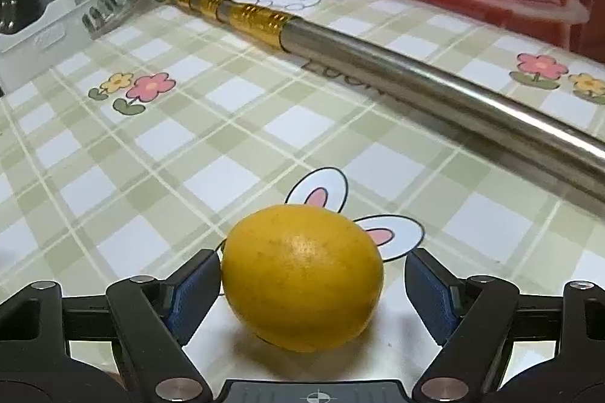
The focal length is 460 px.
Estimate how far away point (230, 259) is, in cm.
15.9
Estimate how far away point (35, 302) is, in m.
0.073
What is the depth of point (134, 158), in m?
0.283
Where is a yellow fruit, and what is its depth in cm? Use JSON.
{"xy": [301, 270], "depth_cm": 14.6}
